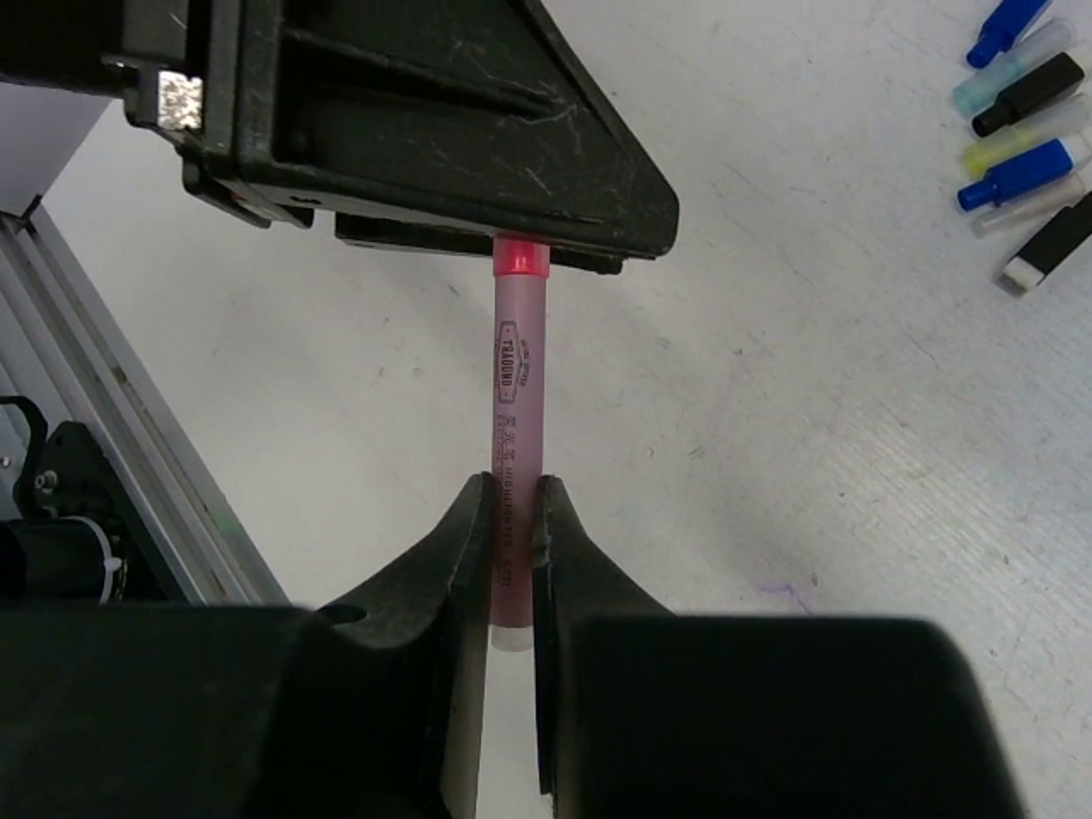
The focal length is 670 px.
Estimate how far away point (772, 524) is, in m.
0.264
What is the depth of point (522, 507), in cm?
14.2
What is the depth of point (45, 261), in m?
0.474
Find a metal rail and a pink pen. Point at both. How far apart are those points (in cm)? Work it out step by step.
Metal rail: at (103, 425), depth ≈ 42.0 cm
Pink pen: at (519, 410), depth ≈ 14.1 cm
Gap in the image plane ≈ 27.6 cm
Depth gap = 42.0 − 14.1 = 27.9 cm
Distance = √(gap in the image plane² + depth gap²) = √(27.6² + 27.9²) = 39.2 cm
